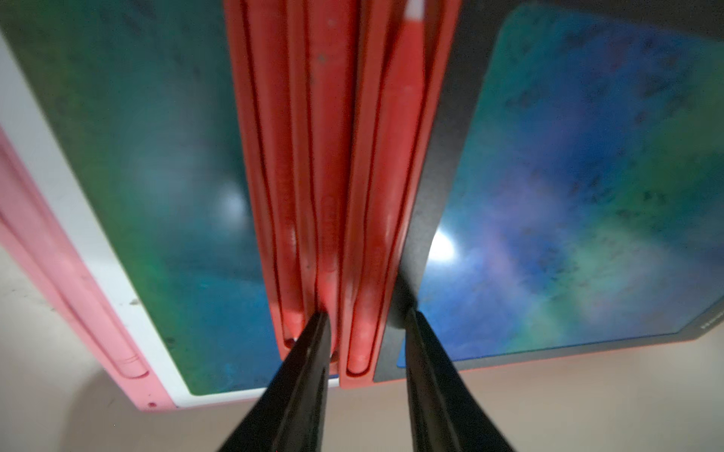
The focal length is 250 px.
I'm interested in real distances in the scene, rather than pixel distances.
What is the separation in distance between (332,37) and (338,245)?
0.047 m

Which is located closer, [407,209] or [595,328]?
[407,209]

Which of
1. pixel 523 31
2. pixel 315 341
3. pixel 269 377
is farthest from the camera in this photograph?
pixel 269 377

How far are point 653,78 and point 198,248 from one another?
0.127 m

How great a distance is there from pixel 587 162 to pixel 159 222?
120 mm

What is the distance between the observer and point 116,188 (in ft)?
0.208

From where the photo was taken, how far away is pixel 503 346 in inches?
4.72

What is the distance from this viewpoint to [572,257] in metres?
0.092

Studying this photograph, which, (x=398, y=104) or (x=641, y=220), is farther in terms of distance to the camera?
(x=641, y=220)

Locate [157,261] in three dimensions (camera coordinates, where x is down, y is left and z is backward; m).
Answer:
(0.011, 0.062, -0.076)

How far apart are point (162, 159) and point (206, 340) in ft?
0.224

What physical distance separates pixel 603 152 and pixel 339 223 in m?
0.076

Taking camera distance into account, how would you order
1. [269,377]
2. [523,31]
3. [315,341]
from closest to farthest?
[523,31] → [315,341] → [269,377]

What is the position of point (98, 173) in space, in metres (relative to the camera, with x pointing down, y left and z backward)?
(-0.011, 0.064, -0.061)

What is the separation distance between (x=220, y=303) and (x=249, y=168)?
0.166ft

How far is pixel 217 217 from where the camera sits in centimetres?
7.1

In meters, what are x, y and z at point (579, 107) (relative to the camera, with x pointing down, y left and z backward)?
(-0.027, -0.054, -0.063)

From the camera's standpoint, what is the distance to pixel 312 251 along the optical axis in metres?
0.074

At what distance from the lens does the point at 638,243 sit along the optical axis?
9.3 centimetres

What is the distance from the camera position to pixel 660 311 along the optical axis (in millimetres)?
125

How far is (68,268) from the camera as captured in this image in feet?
0.244

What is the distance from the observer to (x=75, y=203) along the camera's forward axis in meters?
0.065

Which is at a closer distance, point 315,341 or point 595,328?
point 315,341
